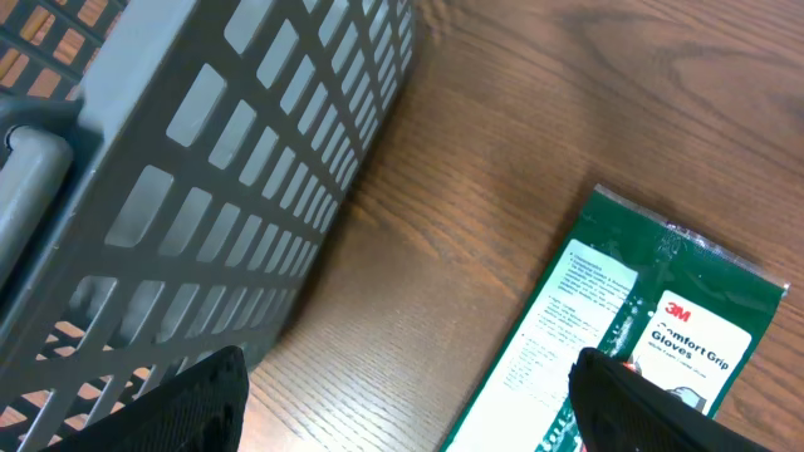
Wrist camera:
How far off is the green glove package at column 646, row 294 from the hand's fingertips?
0.251 metres
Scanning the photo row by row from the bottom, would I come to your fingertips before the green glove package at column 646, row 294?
yes
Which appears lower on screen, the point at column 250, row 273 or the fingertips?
the fingertips
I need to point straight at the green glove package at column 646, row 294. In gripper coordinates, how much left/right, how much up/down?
right 0.168 metres / down 0.093 metres
